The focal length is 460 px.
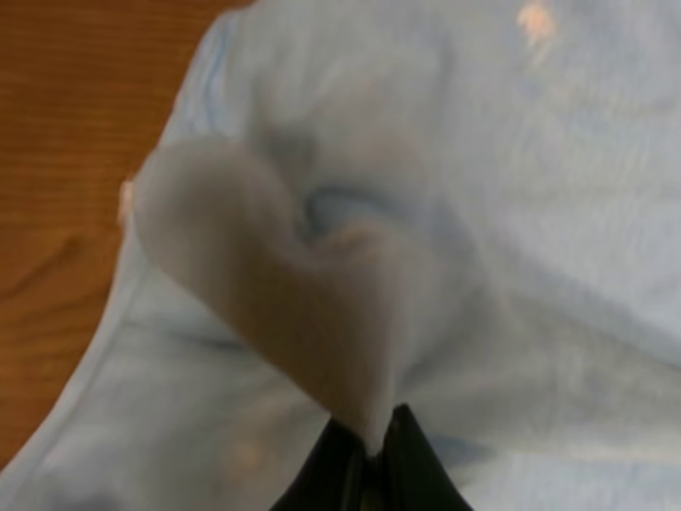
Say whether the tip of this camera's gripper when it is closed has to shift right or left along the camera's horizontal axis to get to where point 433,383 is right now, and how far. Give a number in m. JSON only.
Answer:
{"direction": "right", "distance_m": 0.027}

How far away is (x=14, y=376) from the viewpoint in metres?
0.174

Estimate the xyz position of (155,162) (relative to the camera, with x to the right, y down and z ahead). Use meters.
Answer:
(-0.066, -0.033, 0.171)

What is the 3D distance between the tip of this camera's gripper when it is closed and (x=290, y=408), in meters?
0.081

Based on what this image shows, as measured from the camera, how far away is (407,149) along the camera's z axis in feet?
0.540

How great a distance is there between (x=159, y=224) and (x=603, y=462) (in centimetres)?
18.5

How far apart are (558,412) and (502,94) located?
0.390 ft

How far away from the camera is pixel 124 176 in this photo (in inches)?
6.75

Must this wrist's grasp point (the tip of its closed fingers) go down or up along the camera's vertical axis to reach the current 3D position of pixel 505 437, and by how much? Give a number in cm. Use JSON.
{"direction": "down", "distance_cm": 3.4}

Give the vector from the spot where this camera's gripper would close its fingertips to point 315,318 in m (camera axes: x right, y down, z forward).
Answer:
(-0.015, -0.011, 0.073)

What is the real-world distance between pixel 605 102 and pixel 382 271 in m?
0.103

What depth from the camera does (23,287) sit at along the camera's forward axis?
17.4 cm

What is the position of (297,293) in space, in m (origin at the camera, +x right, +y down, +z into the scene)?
(-0.015, 0.013, 0.168)

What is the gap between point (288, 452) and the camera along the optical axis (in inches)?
6.67

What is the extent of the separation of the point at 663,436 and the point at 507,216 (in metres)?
0.102

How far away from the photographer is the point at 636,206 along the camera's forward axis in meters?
0.162

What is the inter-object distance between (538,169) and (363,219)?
0.066m

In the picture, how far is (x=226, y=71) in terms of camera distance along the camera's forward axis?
16.7cm

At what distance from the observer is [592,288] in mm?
162

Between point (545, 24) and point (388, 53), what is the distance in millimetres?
59

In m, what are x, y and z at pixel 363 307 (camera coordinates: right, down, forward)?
(0.009, 0.019, 0.167)

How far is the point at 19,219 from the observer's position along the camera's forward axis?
17.4 cm
